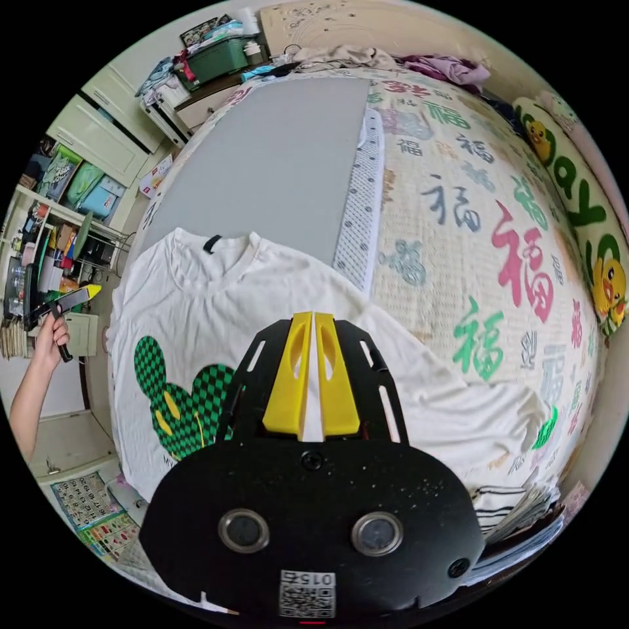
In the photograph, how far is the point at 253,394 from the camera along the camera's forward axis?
0.068 meters

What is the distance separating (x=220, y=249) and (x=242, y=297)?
0.091 metres

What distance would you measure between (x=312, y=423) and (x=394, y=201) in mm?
344

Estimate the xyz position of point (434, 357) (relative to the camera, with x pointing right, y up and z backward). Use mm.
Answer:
(155, -51, -211)

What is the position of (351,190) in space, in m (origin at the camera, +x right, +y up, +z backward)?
(0.054, 0.198, -0.242)

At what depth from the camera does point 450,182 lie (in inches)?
8.92

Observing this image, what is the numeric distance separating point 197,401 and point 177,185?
0.488 m

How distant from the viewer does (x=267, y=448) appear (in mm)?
47

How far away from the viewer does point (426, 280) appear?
0.732 ft

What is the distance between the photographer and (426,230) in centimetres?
22.7

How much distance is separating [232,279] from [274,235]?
0.086 metres

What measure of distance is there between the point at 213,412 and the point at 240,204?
0.336 m

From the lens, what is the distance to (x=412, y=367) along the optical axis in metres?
0.216

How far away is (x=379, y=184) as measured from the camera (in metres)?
0.240

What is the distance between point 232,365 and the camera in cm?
23.3

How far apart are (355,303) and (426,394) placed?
15.6 centimetres

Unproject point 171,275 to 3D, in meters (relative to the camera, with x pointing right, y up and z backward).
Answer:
(-0.256, 0.077, -0.263)

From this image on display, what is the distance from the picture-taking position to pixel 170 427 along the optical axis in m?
0.241
